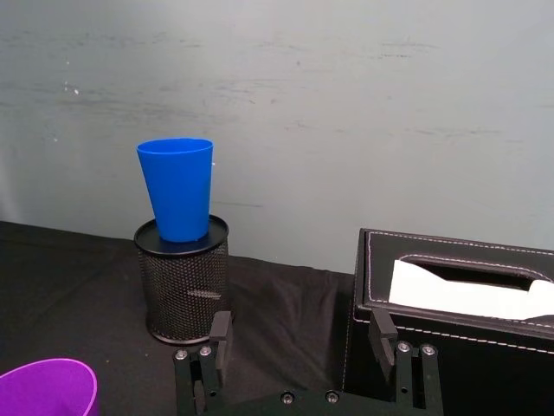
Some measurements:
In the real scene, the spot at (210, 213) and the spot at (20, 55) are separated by 53.9 centimeters, point to point.
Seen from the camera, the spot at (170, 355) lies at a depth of 29.8 centimeters.
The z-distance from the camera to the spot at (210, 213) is 78.3 centimeters.
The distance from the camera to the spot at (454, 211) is 65.7 centimeters.
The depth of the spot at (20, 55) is 74.0 centimeters.
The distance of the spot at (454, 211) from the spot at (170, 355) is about 57.8 centimeters.
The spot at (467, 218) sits 65.6 centimeters from the camera.
